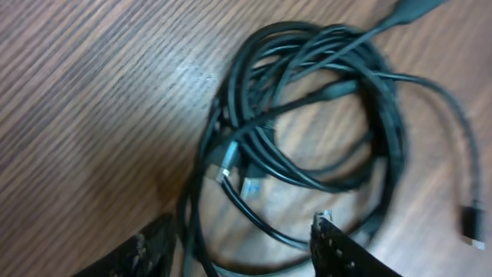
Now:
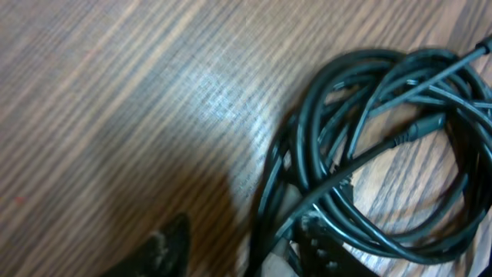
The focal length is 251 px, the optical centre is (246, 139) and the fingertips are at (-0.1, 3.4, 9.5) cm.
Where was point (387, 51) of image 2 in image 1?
[312, 24]
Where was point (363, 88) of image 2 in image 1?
[290, 54]
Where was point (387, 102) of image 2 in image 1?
[308, 67]
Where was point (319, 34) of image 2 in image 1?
[259, 7]
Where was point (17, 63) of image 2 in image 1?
out of view
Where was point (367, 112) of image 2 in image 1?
[292, 73]
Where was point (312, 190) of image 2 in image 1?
[240, 127]
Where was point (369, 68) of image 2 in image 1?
[294, 38]
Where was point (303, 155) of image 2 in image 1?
[235, 101]
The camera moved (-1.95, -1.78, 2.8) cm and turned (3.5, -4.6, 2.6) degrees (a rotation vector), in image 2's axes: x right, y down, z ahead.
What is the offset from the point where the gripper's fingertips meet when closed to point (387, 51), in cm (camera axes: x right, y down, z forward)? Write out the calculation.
Match in image 1: (312, 24)
Lens distortion: small
Corrected for the turn = (312, 24) rotated by (-3.5, 4.6, -2.6) degrees = (327, 36)
Parallax in x = 327 − 387 = -60 px
Pixels from centre = 327 − 246 = 81 px
Depth = (focal length × move right − pixels from centre × move ahead) / parallax = (251 × (-1.95) − 81 × 2.8) / (-60) = (-489.45 − 226.8) / (-60) = -716.25 / (-60) = 11.9 cm
Right of the camera = (x − centre x) × depth / focal length = (387 − 246) × 11.9 / 251 = 6.7 cm
Down from the camera = (y − centre y) × depth / focal length = (51 − 139) × 11.9 / 251 = -4.2 cm
Offset = (right, down, depth) − fingertips = (6.7, -4.2, 11.9) − (-0.1, 3.4, 9.5) = (6.8, -7.6, 2.4) cm
Between the fingers? no
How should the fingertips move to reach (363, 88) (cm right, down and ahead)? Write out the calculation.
Match in image 1: (290, 54)
Lens distortion: small
Corrected for the turn = (290, 54) rotated by (-3.5, 4.6, -2.6) degrees = (306, 67)
Parallax in x = 306 − 363 = -57 px
Pixels from centre = 306 − 246 = 60 px
Depth = (focal length × move right − pixels from centre × move ahead) / parallax = (251 × (-1.95) − 60 × 2.8) / (-57) = (-489.45 − 168) / (-57) = -657.45 / (-57) = 11.5 cm
Right of the camera = (x − centre x) × depth / focal length = (363 − 246) × 11.5 / 251 = 5.4 cm
Down from the camera = (y − centre y) × depth / focal length = (88 − 139) × 11.5 / 251 = -2.3 cm
Offset = (right, down, depth) − fingertips = (5.4, -2.3, 11.5) − (-0.1, 3.4, 9.5) = (5.5, -5.7, 2.0) cm
Between the fingers? no
